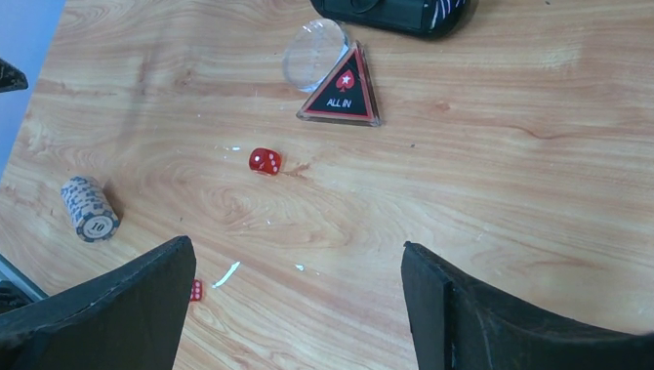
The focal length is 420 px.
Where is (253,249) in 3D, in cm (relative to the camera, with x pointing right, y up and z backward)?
(-5.6, -4.9, -31.6)

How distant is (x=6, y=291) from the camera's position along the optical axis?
0.501m

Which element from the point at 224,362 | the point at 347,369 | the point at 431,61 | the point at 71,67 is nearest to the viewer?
the point at 347,369

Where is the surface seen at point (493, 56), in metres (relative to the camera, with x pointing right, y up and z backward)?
(0.099, 0.076, -0.253)

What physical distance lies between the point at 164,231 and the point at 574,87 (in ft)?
1.098

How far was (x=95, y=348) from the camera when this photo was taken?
0.263 feet

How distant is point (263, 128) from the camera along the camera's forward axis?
1.131 feet

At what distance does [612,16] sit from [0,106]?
31.76 inches

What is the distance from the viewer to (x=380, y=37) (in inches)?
11.90

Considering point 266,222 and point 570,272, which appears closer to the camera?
point 570,272

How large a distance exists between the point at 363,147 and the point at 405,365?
0.453 feet

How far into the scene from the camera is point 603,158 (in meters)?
0.208

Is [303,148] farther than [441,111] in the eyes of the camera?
Yes

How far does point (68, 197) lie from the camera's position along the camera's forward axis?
0.420 meters

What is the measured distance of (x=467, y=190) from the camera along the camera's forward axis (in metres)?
0.240

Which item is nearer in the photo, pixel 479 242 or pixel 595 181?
pixel 595 181

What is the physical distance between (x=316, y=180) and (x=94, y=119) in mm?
368

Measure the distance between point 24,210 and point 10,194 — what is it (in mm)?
74

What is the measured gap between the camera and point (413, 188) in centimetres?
25.8

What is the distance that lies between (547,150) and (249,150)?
219 mm

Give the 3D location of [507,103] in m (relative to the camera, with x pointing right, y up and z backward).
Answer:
(0.102, 0.046, -0.240)

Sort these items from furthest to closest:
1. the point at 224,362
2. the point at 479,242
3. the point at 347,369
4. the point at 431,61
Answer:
the point at 224,362 > the point at 431,61 > the point at 347,369 > the point at 479,242

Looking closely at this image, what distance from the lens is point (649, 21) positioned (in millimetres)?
213
